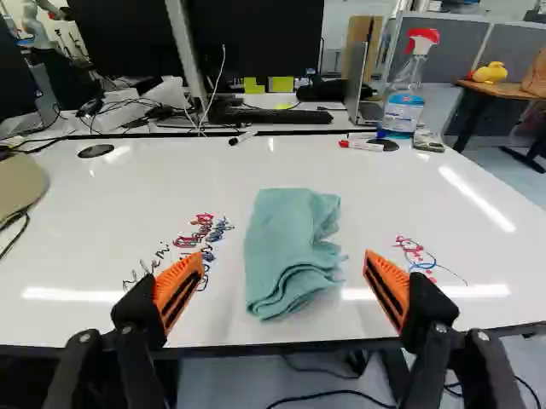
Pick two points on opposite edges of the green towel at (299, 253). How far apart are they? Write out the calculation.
Actual size ≈ 12.8 cm
Edge pixels: (244, 253), (339, 253)
Apparent size = 339 − 244 = 95 px
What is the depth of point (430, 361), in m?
0.090
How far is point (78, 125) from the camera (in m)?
0.677
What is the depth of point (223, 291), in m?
0.254
